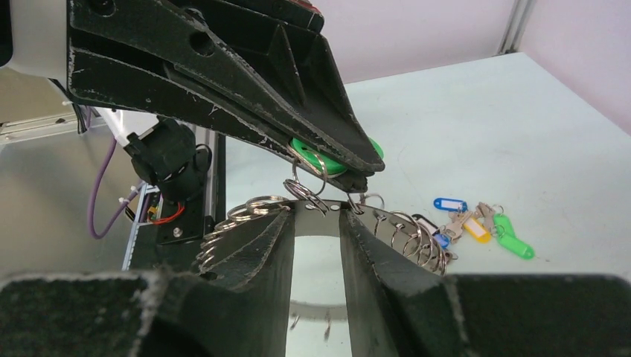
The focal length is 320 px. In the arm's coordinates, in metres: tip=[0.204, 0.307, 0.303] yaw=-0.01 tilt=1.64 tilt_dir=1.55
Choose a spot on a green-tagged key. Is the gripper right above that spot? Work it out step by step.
Green-tagged key: pixel (511, 243)
Going straight down, the gripper lands at: (316, 216)
Offset right in the picture ≈ 0.242 m
Offset up in the picture ≈ 0.142 m (measured parallel to the ground, though from here the point appears below the landing spot)
Picture right, in the arm's axes = (cos(yaw), sin(yaw)) = (cos(-0.01), sin(-0.01)) = (1.000, -0.010)
Picture up, in the arm's axes = (-sin(yaw), cos(yaw)) = (0.010, 1.000)
Move = offset right × picture right + offset up × picture up = 0.242 × (1.000, -0.010) + 0.142 × (0.010, 1.000) = (0.243, 0.140) m
Target = tip + move = (0.204, 0.307) + (0.243, 0.140) = (0.447, 0.447) m
Distance to move = √(0.243² + 0.140²) = 0.280 m
Lined up (within 0.02 m)? 0.280 ≥ 0.02, so no
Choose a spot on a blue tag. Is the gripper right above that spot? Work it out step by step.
Blue tag: pixel (450, 204)
Going straight down, the gripper lands at: (316, 216)
Offset right in the picture ≈ 0.180 m
Offset up in the picture ≈ 0.214 m
Picture right, in the arm's axes = (cos(yaw), sin(yaw)) = (cos(-0.01), sin(-0.01)) = (1.000, -0.010)
Picture up, in the arm's axes = (-sin(yaw), cos(yaw)) = (0.010, 1.000)
Move = offset right × picture right + offset up × picture up = 0.180 × (1.000, -0.010) + 0.214 × (0.010, 1.000) = (0.182, 0.212) m
Target = tip + move = (0.204, 0.307) + (0.182, 0.212) = (0.386, 0.519) m
Distance to move = √(0.182² + 0.212²) = 0.279 m
Lined up (within 0.02 m)? 0.279 ≥ 0.02, so no
